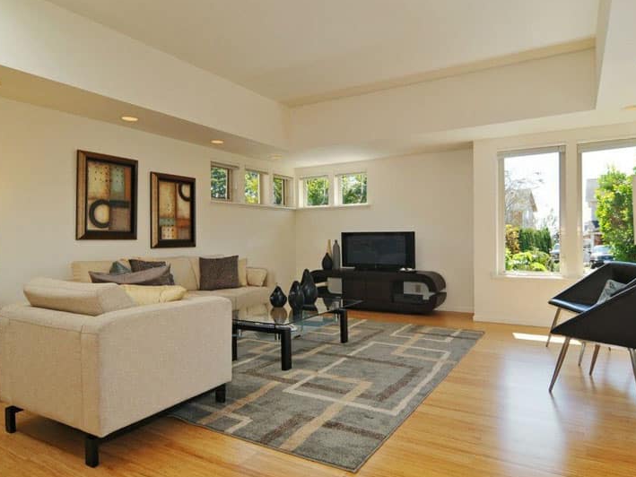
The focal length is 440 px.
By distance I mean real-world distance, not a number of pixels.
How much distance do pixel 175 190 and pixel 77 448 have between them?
3.68 metres

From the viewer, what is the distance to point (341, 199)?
7438 mm

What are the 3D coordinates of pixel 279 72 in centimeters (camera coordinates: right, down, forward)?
(-42, -181, 478)

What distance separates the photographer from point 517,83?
471 centimetres

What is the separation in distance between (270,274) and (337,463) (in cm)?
368

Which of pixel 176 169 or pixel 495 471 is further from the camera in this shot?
pixel 176 169

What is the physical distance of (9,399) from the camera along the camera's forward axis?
7.85 feet

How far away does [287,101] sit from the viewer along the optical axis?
589 centimetres

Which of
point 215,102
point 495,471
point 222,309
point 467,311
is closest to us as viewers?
point 495,471

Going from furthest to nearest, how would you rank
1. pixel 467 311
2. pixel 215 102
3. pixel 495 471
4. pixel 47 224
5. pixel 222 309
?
1. pixel 467 311
2. pixel 215 102
3. pixel 47 224
4. pixel 222 309
5. pixel 495 471

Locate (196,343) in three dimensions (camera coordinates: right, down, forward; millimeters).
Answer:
(-686, 595, 2502)

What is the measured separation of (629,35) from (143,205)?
4651 mm

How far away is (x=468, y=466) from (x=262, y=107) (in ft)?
15.5

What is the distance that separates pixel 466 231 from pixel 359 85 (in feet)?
8.41

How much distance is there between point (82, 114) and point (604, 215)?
570cm

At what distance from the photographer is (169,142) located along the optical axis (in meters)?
5.40

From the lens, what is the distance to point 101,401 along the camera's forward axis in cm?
200

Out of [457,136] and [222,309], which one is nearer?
[222,309]

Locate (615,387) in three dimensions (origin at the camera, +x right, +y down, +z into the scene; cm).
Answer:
(208, 104, 315)

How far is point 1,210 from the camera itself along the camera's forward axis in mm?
3760

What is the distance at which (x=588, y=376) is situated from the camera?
3.41m

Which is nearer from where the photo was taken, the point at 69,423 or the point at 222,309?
the point at 69,423

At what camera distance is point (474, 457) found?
215 centimetres
